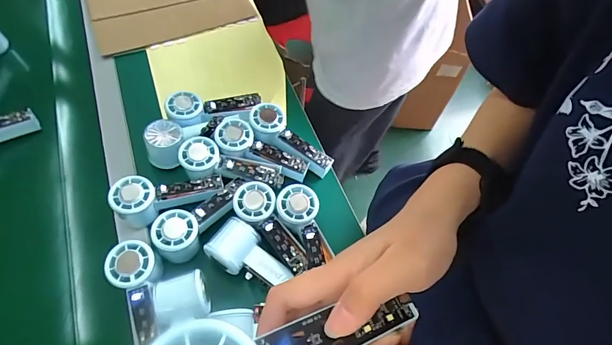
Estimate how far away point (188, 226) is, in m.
0.495
